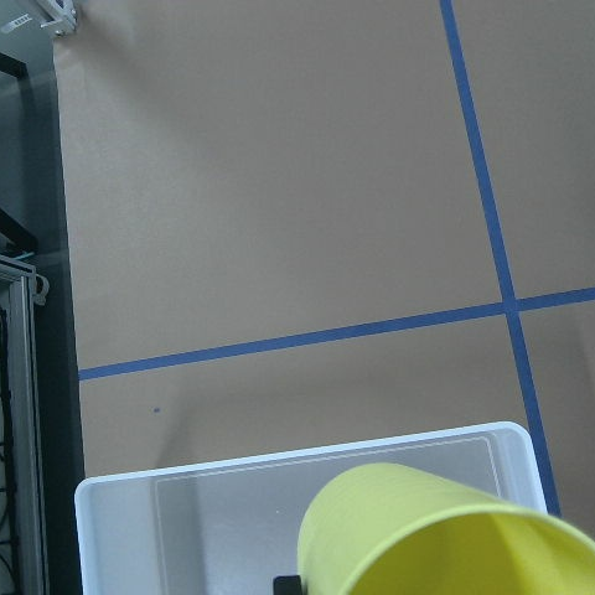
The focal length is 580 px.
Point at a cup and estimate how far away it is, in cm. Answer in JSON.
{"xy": [453, 546], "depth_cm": 20.0}
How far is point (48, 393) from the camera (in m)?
1.500
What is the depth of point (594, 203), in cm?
46.1
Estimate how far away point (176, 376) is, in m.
0.529
